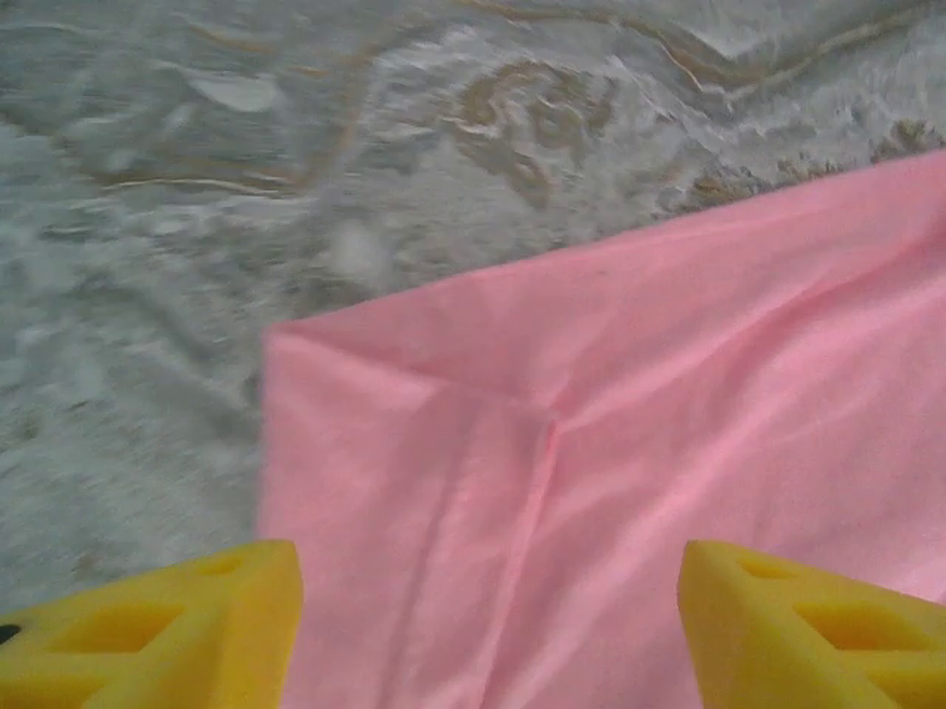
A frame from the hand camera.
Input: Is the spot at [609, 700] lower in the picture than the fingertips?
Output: yes
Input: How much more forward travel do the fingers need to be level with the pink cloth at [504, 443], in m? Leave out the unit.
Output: 0.071
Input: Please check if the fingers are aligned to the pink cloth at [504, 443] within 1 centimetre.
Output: no
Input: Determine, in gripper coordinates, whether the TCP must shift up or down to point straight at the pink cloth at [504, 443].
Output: down
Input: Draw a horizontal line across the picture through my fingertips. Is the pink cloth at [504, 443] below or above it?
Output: above
